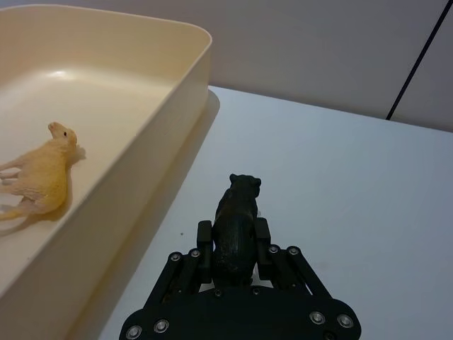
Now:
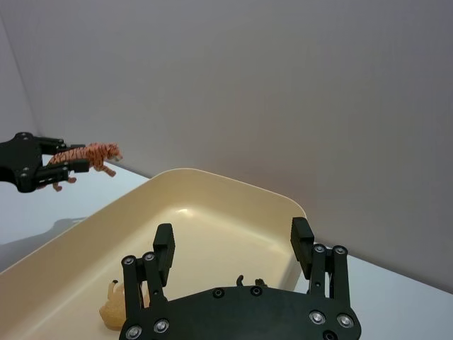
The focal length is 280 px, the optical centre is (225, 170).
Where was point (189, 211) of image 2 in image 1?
[68, 74]
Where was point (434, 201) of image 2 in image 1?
out of view
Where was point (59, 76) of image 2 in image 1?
out of view
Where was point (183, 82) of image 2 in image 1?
out of view
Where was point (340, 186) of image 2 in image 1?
out of view
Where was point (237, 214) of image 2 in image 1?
[131, 66]
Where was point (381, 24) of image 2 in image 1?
out of view
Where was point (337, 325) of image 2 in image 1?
on the gripper
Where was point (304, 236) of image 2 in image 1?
on the gripper
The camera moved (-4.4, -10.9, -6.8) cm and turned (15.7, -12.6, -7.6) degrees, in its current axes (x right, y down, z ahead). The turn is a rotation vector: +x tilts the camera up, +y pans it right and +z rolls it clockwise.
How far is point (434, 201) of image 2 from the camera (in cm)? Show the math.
Match in image 1: out of view, so can't triangulate
Depth ≈ 31.9 cm
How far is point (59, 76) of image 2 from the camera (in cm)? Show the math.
Match in image 1: out of view, so can't triangulate
Depth ≈ 59.5 cm
